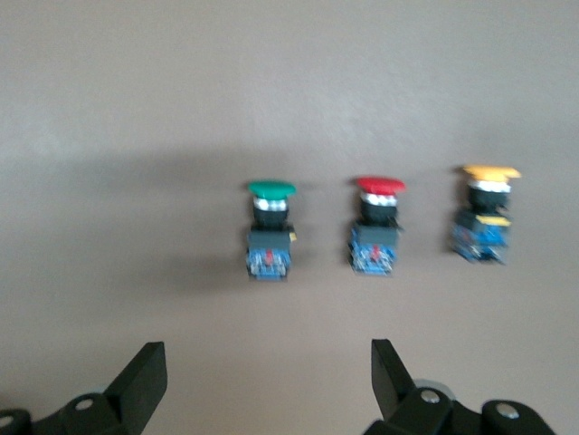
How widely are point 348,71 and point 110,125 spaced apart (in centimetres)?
19.6

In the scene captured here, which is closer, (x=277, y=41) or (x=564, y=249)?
(x=277, y=41)

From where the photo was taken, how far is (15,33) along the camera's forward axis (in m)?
0.263

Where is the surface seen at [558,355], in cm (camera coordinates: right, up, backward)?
(26.5, -13.6, -34.4)

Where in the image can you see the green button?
(270, 229)

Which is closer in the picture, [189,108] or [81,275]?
[189,108]

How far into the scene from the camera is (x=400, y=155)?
0.294 metres

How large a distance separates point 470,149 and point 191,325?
0.959 ft

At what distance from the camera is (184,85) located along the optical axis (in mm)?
275

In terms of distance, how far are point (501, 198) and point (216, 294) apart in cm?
25.3

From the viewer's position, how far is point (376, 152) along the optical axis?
0.293 m

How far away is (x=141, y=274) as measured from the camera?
0.309 meters

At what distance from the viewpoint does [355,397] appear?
13.61 inches

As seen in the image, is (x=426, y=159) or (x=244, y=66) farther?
(x=426, y=159)

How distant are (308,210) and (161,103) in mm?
147

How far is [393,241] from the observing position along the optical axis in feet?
0.921

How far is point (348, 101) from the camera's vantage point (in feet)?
0.928

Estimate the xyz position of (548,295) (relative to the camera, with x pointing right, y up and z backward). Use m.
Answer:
(0.244, -0.073, -0.329)
